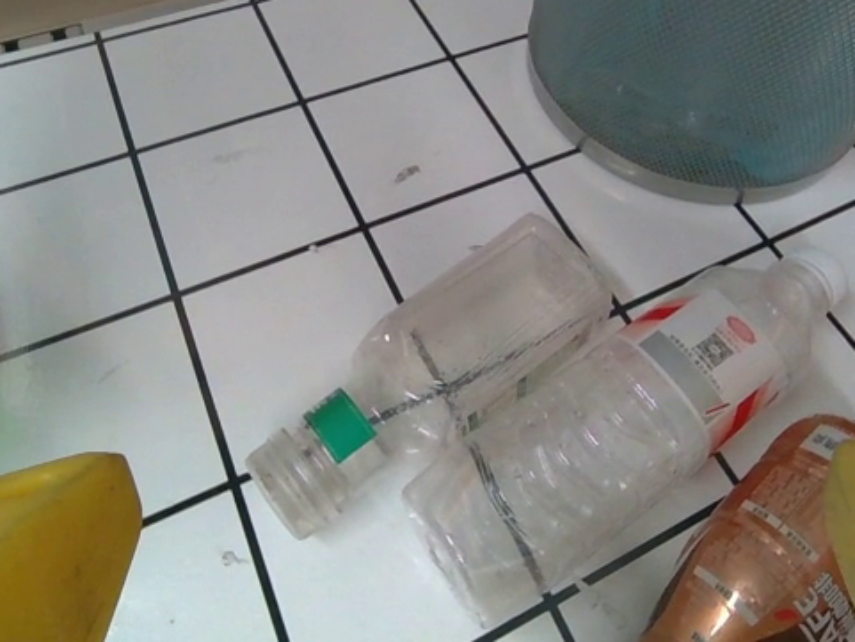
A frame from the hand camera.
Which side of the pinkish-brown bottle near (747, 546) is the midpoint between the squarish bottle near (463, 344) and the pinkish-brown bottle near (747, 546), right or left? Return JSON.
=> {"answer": "left"}
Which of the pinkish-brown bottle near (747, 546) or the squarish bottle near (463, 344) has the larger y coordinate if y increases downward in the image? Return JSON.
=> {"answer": "the pinkish-brown bottle"}
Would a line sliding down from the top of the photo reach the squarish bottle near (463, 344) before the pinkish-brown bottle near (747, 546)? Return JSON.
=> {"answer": "yes"}
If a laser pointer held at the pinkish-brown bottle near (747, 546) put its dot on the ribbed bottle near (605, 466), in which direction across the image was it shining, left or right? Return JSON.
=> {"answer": "left"}
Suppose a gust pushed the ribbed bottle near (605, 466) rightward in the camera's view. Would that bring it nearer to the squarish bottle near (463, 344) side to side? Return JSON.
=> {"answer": "no"}
